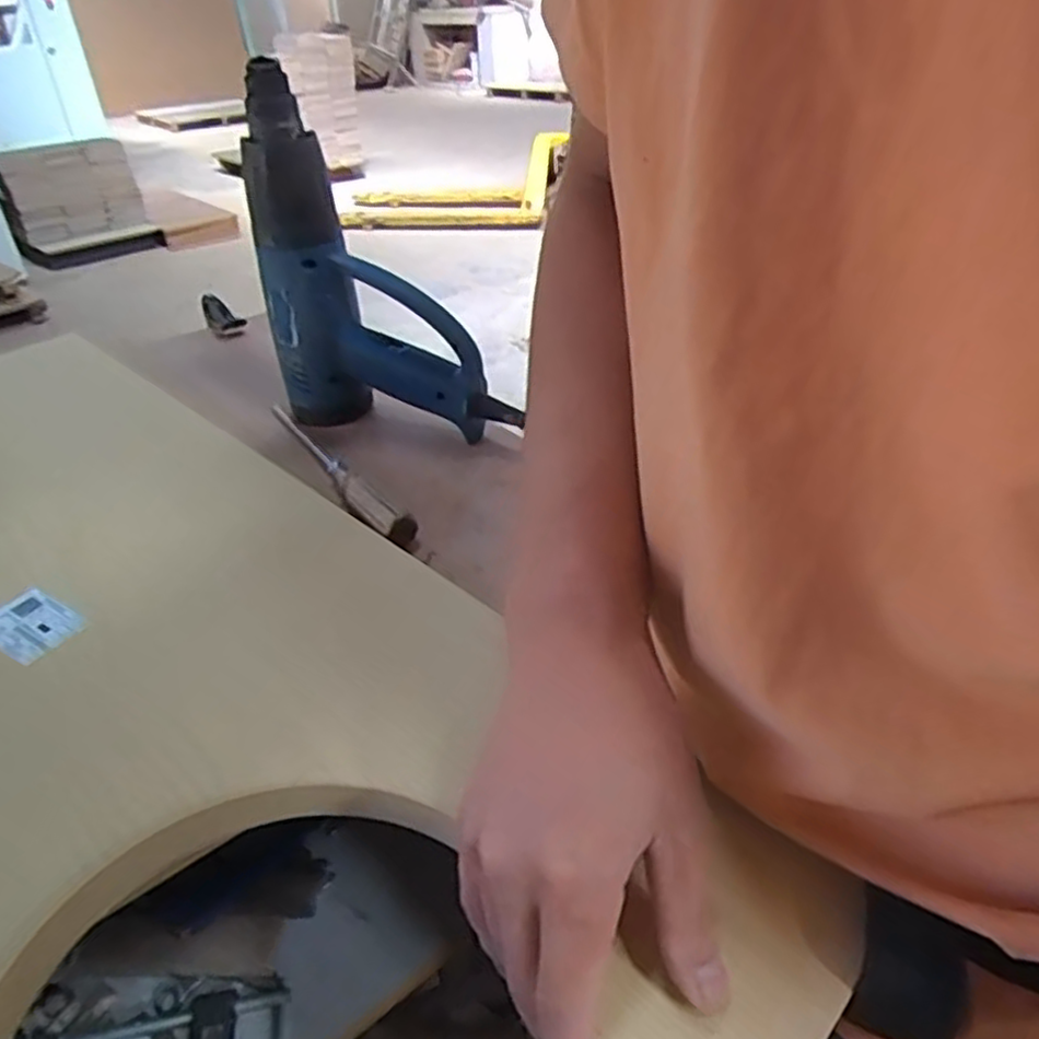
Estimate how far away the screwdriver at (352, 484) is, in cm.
59.0
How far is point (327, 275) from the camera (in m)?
0.559
